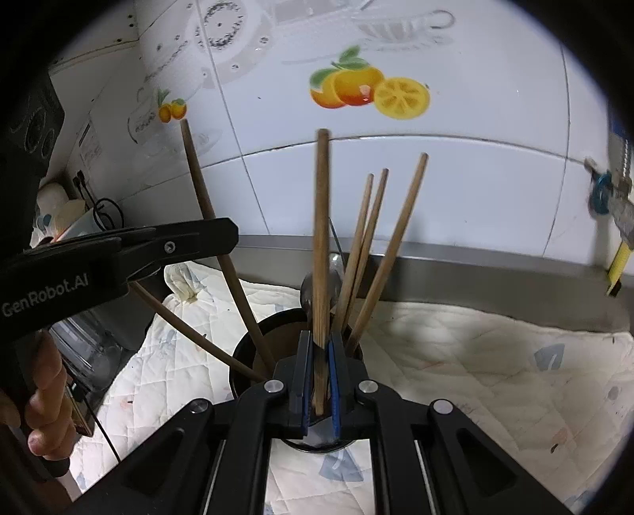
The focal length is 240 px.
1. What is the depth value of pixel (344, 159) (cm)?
20.9
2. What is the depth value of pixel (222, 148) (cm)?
24.5
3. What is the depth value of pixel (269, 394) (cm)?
7.5
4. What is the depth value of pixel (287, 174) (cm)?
24.3
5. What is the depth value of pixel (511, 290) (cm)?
19.1
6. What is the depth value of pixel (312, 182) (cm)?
23.9
